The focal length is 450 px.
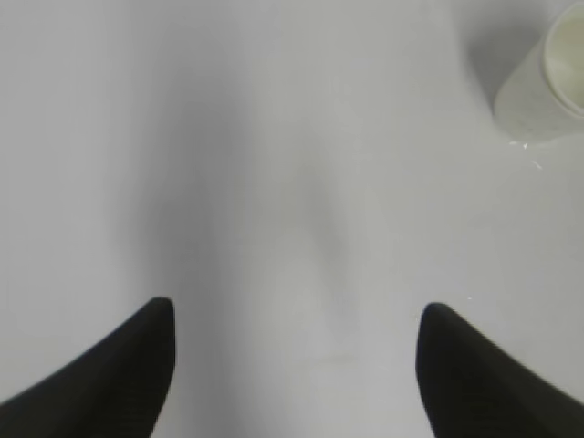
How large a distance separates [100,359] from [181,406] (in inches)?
9.49

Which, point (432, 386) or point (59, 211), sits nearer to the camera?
point (432, 386)

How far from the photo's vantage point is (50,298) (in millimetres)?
313

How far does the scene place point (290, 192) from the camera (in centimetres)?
32.0

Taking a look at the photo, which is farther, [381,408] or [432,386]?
[381,408]

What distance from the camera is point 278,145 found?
0.33 meters

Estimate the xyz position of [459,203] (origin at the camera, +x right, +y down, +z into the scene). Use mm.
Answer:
(117, 0, 315)

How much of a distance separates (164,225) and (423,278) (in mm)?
184

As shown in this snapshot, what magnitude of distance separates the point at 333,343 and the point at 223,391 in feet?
0.26

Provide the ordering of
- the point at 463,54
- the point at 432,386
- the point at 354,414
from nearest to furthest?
1. the point at 432,386
2. the point at 354,414
3. the point at 463,54

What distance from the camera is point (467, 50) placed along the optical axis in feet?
1.09

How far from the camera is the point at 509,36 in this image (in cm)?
33.3

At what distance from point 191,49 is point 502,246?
0.870ft

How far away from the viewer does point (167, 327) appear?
0.11m

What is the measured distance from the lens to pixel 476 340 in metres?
0.10

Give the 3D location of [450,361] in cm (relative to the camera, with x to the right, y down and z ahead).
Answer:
(3.5, 3.5, 10.0)

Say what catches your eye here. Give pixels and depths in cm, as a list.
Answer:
- paper cup (547, 82): 24.6 cm

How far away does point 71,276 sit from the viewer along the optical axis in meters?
0.32
